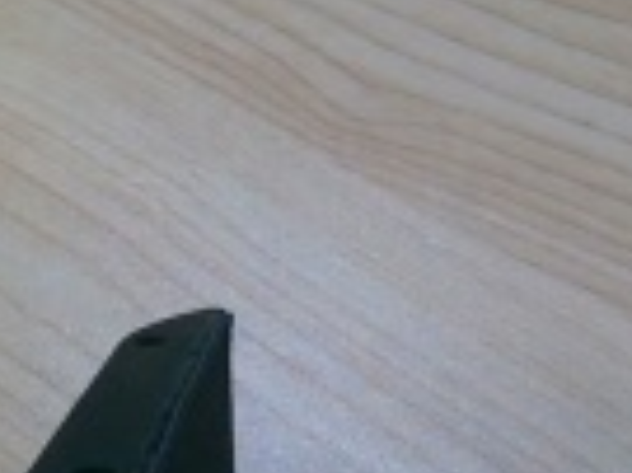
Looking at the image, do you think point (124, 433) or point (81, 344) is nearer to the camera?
point (124, 433)

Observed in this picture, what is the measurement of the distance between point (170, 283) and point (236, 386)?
0.064 ft

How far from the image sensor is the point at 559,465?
126 millimetres

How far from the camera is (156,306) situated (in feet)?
0.463

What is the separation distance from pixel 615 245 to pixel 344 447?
0.178ft

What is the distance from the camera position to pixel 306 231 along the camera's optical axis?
0.151 metres

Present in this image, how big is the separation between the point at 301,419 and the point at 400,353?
0.055 ft

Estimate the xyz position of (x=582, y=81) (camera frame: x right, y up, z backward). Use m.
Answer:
(0.047, 0.027, -0.176)

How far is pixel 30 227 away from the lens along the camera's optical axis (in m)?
0.150

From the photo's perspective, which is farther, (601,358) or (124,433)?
(601,358)

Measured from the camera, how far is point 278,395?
0.433ft

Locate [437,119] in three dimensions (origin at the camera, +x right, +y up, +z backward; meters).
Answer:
(0.020, 0.019, -0.168)

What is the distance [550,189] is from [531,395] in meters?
0.039

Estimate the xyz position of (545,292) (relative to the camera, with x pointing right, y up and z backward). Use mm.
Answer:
(33, -8, -145)

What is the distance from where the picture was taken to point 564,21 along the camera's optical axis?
18.8 centimetres

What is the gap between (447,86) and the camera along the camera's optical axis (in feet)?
0.570

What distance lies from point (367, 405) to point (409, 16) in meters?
0.083

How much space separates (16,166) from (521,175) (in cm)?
7.8

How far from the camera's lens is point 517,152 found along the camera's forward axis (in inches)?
6.45

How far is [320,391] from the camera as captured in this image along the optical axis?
133mm
